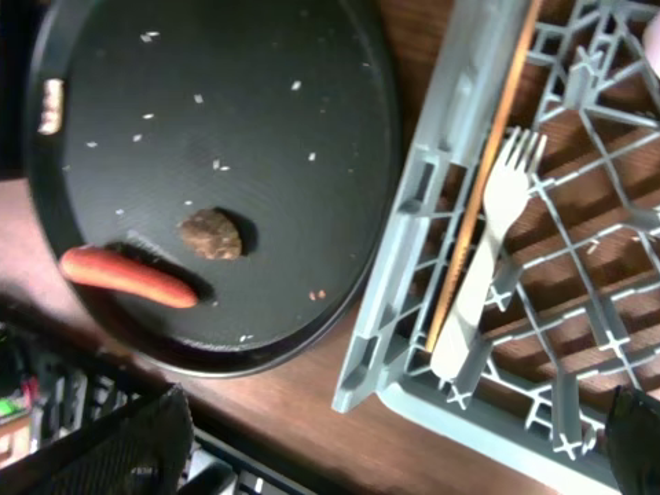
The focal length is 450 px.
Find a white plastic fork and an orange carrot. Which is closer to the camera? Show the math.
White plastic fork: at (505, 197), depth ≈ 26.2 cm
Orange carrot: at (95, 267), depth ≈ 37.3 cm
Compare the depths: 26.2 < 37.3
Closer: white plastic fork
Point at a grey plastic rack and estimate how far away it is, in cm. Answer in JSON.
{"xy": [560, 432], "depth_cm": 20.6}
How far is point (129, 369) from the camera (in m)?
0.419
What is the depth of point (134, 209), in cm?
39.2
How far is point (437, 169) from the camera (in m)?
0.224
